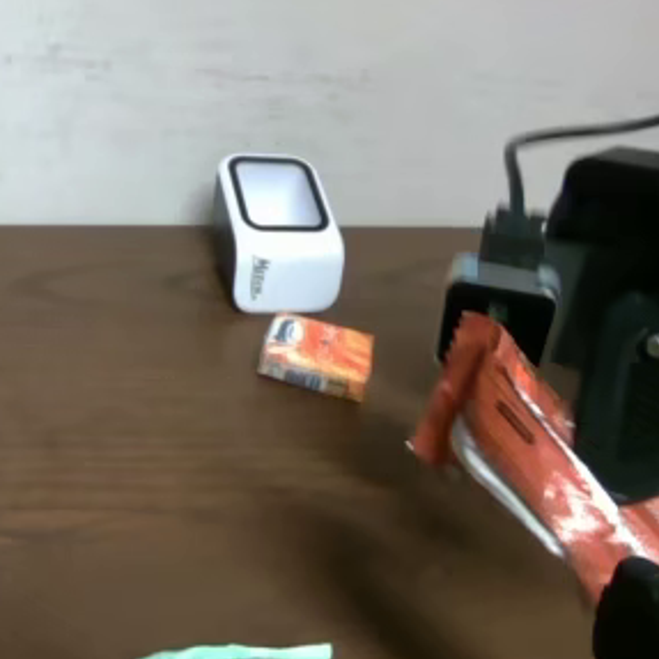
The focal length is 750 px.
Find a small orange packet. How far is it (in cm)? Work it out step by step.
Location: (315, 357)
Edge pixels: (265, 342), (370, 370)
Size in the image = √((370 − 265)² + (370 − 342)²) = 109 px
Physical size ≈ 7.5 cm
Depth = focal length × physical size / size in the image = 750 × 7.5 / 109 = 51.6 cm
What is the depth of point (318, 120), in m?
0.667
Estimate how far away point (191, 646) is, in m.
0.347
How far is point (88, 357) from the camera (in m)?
0.513
